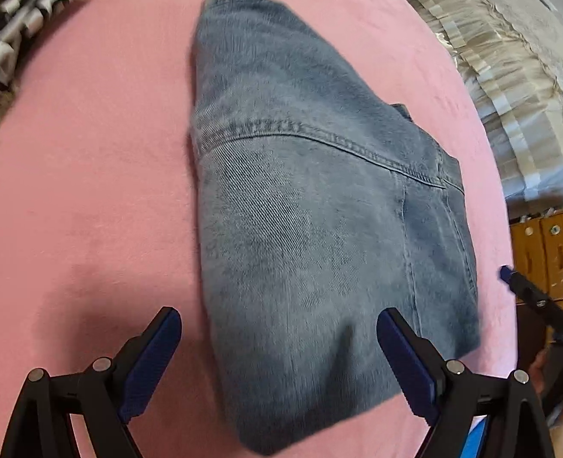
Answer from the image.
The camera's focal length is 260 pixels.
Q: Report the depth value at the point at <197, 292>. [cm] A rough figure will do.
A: 16cm.
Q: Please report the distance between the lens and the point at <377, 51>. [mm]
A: 353mm.
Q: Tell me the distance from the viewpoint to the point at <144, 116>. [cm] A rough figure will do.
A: 17cm.
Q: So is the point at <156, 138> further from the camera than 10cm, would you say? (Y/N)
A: Y.
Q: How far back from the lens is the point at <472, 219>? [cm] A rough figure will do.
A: 36cm.
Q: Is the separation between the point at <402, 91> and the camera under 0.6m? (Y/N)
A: Y.
